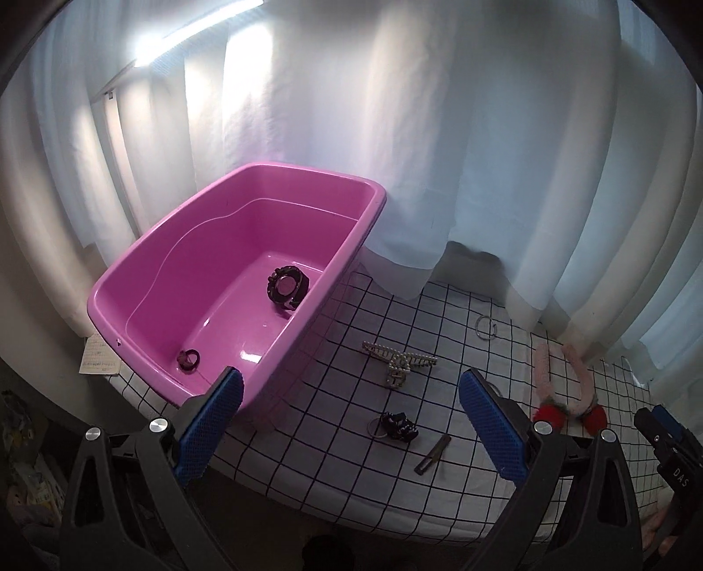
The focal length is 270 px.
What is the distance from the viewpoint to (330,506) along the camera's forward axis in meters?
0.25

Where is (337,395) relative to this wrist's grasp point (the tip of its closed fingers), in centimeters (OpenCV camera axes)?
(-2.0, 10.2, 21.8)

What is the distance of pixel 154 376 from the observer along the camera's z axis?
0.15 metres

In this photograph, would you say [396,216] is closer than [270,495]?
No

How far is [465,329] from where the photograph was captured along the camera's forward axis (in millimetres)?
436

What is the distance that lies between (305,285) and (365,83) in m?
0.33

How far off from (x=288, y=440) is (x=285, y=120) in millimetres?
454

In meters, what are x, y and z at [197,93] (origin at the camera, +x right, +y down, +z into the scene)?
(-0.274, -0.356, 0.317)

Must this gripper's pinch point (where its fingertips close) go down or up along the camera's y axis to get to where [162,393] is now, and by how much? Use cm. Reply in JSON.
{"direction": "down", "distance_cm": 3.5}

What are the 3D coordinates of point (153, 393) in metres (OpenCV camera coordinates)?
(-0.302, 0.150, 0.308)

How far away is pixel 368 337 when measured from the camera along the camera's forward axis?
1.357 ft

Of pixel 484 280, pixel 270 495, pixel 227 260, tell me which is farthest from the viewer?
pixel 484 280

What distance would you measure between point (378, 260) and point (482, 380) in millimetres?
368

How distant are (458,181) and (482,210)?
0.10 m

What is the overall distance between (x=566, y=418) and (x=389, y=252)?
16.15 inches

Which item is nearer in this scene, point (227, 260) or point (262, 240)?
point (227, 260)

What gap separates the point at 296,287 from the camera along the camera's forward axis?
17.31 inches

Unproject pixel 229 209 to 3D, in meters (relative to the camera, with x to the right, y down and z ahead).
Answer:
(-0.198, -0.138, 0.389)

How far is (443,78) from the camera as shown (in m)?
0.21

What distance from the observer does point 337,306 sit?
395 millimetres

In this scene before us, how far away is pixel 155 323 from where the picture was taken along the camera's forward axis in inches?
11.79

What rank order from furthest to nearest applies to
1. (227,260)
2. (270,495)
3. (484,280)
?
1. (484,280)
2. (227,260)
3. (270,495)

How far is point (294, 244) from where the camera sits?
48.4 cm

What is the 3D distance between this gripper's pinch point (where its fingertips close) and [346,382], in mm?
247

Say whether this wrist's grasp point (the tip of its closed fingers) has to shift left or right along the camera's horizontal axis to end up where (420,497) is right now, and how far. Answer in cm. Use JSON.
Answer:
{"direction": "right", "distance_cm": 8.5}

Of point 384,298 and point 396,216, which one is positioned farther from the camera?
point 384,298

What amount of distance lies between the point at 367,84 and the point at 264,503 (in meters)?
0.59
